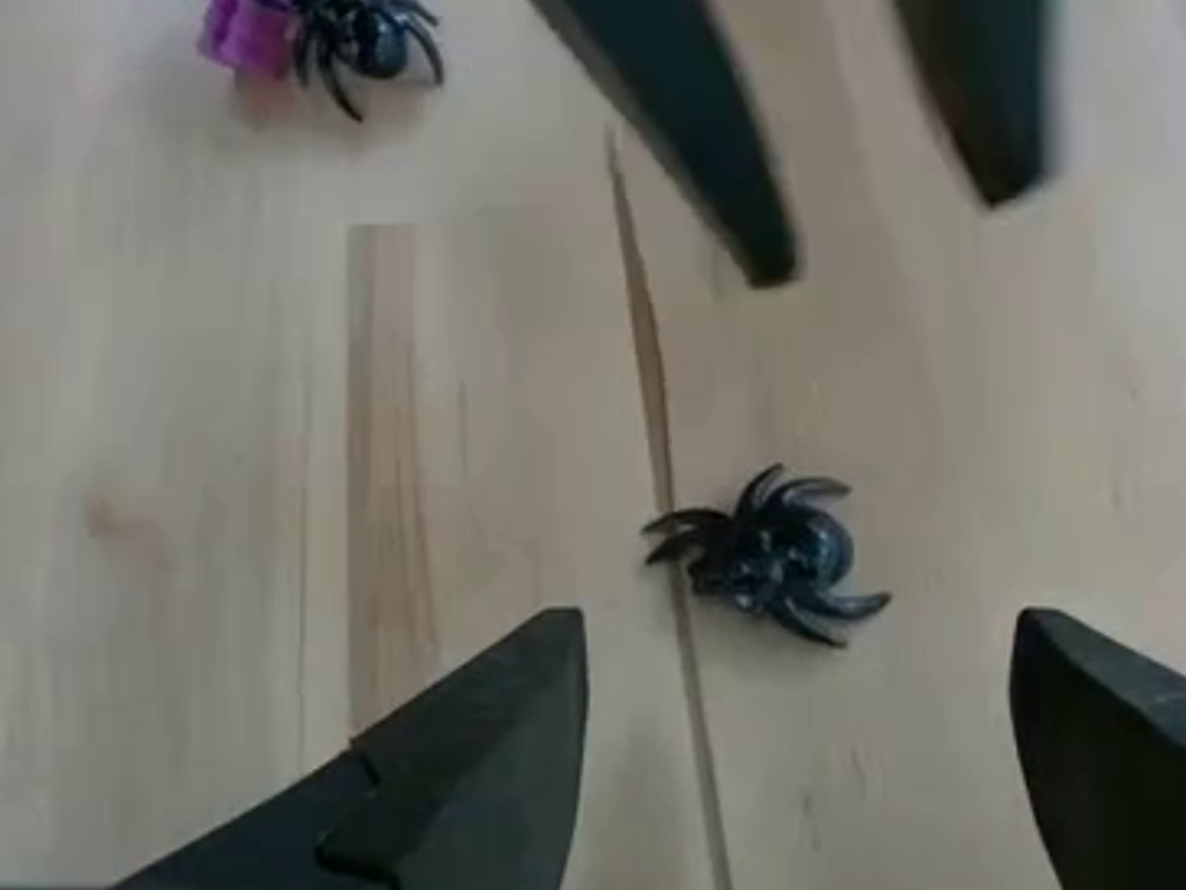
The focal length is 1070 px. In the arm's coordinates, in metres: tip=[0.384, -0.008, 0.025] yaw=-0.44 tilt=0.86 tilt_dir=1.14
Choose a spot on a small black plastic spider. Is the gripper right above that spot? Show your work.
Small black plastic spider: at (770, 549)
Going straight down, the gripper lands at: (803, 752)
Gap right in the picture ≈ -0.003 m
Gap up in the picture ≈ 0.027 m
Picture right, in the arm's axes = (cos(yaw), sin(yaw)) = (cos(-0.44), sin(-0.44)) = (0.905, -0.426)
Picture up, in the arm's axes = (-sin(yaw), cos(yaw)) = (0.426, 0.905)
Move = gap right × picture right + gap up × picture up = -0.003 × (0.905, -0.426) + 0.027 × (0.426, 0.905) = (0.009, 0.026) m
Goal = tip + move = (0.384, -0.008) + (0.009, 0.026) = (0.393, 0.018) m
Distance to move = √(0.009² + 0.026²) = 0.028 m
Lined up (within 0.02 m)? 0.028 ≥ 0.02, so no
